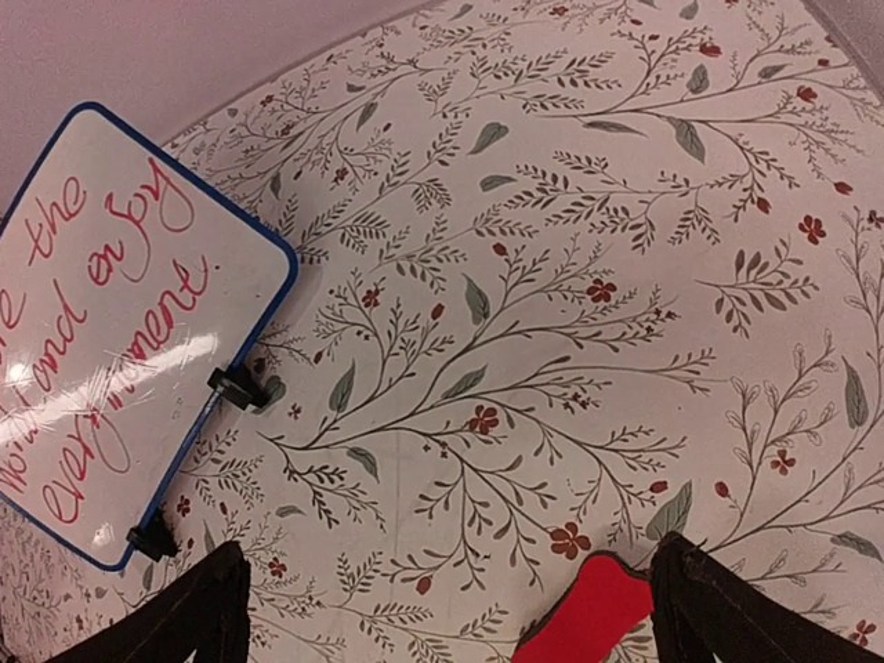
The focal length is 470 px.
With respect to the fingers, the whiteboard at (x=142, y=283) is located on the left.
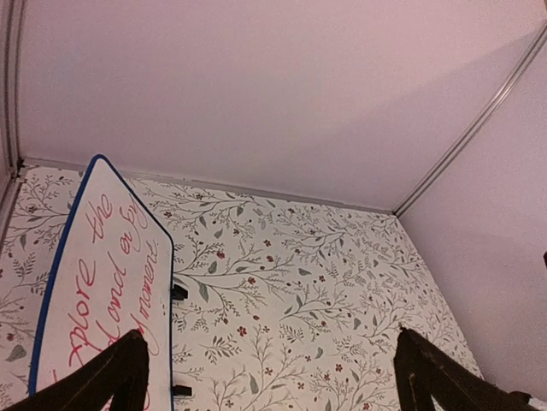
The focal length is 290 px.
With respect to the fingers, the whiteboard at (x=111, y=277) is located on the left.
